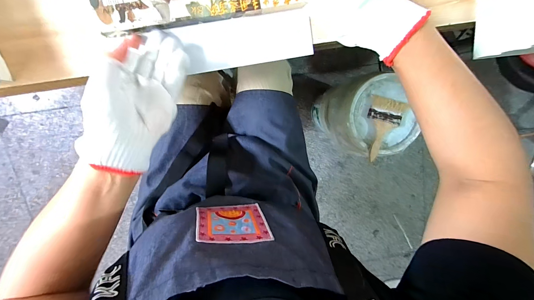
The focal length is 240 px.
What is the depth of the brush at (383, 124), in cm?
72.8
